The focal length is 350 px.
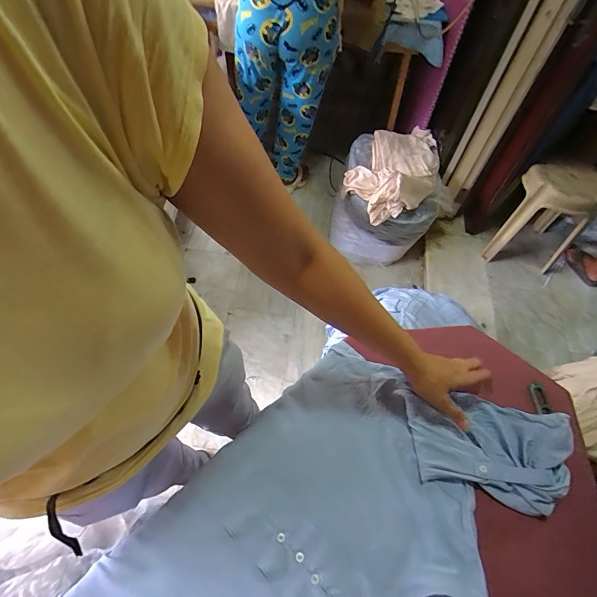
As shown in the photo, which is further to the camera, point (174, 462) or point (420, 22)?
point (420, 22)

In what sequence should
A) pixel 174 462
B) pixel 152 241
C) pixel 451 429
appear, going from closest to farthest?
pixel 152 241 → pixel 451 429 → pixel 174 462

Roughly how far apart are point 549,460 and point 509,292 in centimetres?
135.2

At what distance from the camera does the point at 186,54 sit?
0.703 feet

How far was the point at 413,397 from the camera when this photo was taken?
536 millimetres

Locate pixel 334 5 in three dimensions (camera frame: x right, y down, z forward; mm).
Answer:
(126, -1009, 1203)

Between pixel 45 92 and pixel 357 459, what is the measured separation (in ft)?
1.698

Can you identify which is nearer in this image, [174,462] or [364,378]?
[364,378]

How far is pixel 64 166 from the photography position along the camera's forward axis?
0.193 m

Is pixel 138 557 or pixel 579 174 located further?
pixel 579 174

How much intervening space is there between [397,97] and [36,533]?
201.9 centimetres

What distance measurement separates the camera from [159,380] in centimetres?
36.8

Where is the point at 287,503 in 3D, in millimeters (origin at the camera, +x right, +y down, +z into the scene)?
(-15, 280, 471)

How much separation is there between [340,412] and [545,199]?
139.1 centimetres

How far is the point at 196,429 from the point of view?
4.191 ft

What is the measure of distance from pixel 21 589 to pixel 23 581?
1.3cm

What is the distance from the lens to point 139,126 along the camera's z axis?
21.4 centimetres

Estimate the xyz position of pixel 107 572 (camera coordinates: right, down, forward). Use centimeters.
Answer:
(-23.8, 34.2, 43.3)

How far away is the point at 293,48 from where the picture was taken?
1.253 metres

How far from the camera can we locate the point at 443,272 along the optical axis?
5.494 feet

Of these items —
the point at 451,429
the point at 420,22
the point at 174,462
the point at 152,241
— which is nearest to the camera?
the point at 152,241

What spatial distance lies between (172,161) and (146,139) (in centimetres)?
2.1

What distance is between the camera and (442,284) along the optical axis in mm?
1680
